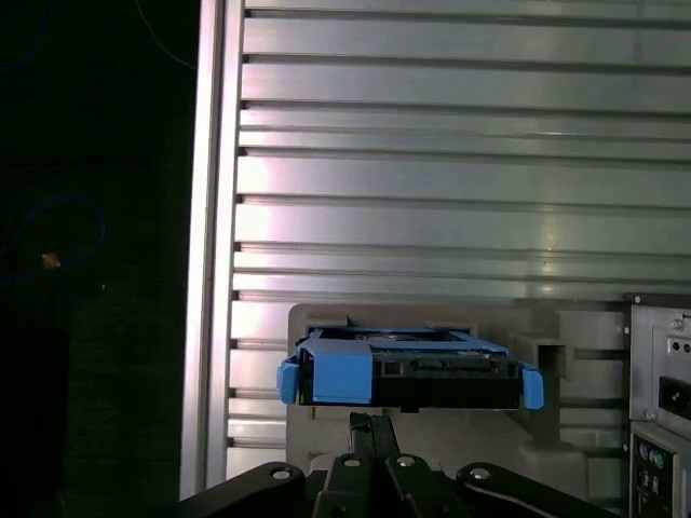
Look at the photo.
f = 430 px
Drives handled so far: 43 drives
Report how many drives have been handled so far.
43 drives
I want to know how far the spot at [226, 92] is from the camera. (in mm) Leave out the unit.
355
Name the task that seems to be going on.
handling a hard drive in a caddy
Can you measure the disk at [411, 366] to the spot at [226, 92] (mm)? Leave out the unit.
282
Which of the spot at [408, 475] and the disk at [411, 366] is the camera farther from?
disk at [411, 366]
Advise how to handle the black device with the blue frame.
grip it gently by the frame, avoiding the connector
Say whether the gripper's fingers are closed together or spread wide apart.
closed together
